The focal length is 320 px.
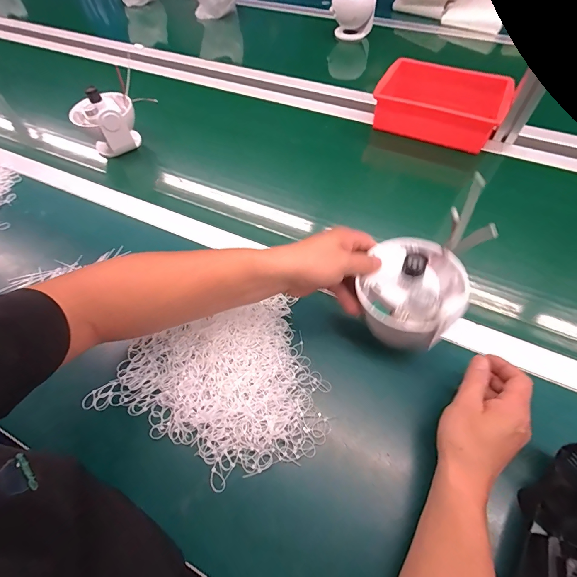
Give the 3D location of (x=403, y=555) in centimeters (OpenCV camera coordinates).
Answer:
(10.8, 24.9, 29.5)

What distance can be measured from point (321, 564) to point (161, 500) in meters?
0.177

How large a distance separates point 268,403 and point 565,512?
297mm

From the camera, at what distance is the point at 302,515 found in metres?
0.333

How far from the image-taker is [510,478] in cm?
35.5

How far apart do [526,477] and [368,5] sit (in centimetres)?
109.1

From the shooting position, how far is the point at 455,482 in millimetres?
284

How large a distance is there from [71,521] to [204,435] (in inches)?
5.39

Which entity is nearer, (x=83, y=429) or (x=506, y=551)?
(x=506, y=551)

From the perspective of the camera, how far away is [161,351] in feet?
1.356

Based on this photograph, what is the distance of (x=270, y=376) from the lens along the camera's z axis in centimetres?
38.1

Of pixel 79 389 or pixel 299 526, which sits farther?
pixel 79 389

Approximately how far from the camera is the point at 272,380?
38.1cm

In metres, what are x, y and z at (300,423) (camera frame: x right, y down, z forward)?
(0.014, 0.156, 0.367)

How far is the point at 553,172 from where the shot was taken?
60.1 centimetres

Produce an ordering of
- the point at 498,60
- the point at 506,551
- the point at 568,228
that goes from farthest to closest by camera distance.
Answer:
1. the point at 498,60
2. the point at 568,228
3. the point at 506,551

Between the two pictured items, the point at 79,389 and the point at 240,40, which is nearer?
the point at 79,389

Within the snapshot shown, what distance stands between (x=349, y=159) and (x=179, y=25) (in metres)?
1.014

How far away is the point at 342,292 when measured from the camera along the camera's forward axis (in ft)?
1.253

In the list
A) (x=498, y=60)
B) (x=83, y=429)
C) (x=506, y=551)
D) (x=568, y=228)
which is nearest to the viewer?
(x=506, y=551)

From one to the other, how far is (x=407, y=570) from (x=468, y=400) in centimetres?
16.1

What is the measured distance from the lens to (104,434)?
377 millimetres

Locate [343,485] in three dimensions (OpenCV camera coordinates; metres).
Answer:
(0.059, 0.214, 0.344)
